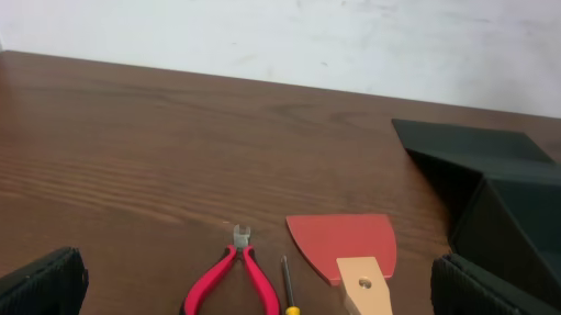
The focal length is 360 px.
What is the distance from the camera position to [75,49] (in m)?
0.634

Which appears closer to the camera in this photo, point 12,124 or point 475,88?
point 12,124

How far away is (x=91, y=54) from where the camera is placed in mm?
635

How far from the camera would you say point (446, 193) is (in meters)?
0.408

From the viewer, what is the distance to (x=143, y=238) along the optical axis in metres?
0.310

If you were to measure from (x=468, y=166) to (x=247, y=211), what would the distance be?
8.24 inches

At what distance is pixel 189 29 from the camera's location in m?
0.588

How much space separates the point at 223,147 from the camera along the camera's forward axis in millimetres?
440

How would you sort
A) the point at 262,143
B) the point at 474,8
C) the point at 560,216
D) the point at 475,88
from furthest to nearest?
the point at 475,88, the point at 474,8, the point at 262,143, the point at 560,216

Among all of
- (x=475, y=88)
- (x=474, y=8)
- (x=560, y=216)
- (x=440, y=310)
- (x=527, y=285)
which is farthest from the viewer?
(x=475, y=88)

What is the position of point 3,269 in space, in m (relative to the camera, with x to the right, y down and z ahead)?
(-0.218, 0.088, 0.270)

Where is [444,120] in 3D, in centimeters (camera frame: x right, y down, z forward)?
(25.0, -5.8, 55.8)

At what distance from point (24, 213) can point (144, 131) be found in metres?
0.172

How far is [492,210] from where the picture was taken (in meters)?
0.287

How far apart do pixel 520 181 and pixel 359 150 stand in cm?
19.9

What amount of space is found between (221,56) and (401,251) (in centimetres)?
43.3

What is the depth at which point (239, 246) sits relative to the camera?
305 millimetres

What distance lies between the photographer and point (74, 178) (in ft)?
1.200

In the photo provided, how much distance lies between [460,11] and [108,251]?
1.809 ft

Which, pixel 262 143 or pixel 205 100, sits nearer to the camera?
pixel 262 143

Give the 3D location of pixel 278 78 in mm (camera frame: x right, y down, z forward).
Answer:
(-5, -137, 613)

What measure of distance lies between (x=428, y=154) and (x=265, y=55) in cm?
30.5

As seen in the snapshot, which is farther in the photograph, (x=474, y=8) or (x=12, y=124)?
(x=474, y=8)
